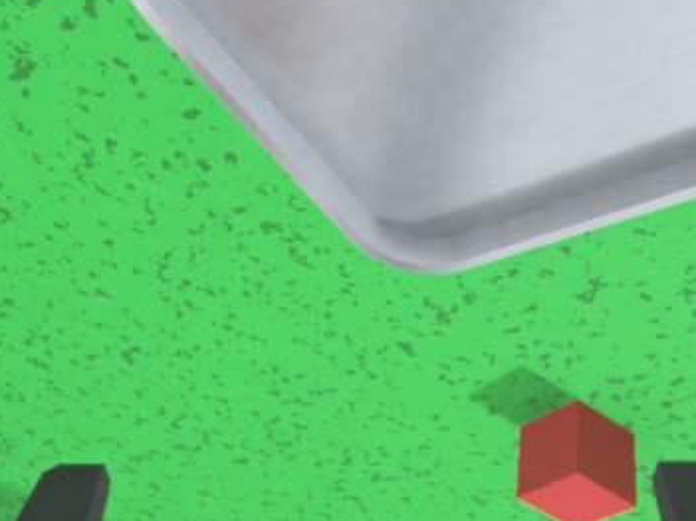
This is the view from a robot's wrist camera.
Which is nearer to us in this shot, the surface at <595, 10> or the surface at <468, 290>?
the surface at <595, 10>
By what amount is the cube at <578, 466> deeper than the surface at <625, 109>? (Unit: inches)
3 inches
How far back from the lens is the surface at <361, 78>? (Unit: inches)
8 inches
